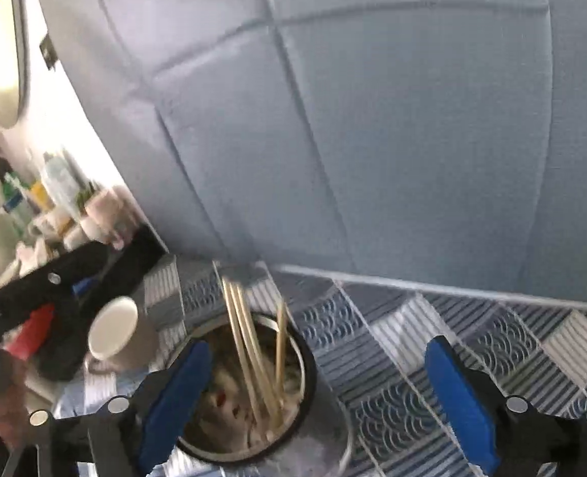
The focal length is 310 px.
What distance is the spot at pixel (x=282, y=340) from the camera at?
=> 7.2 in
What distance is the spot at pixel (x=63, y=193) from the camera at?
=> 21.1 in
What distance is the spot at pixel (x=143, y=233) from the camera at?
=> 22.0 in
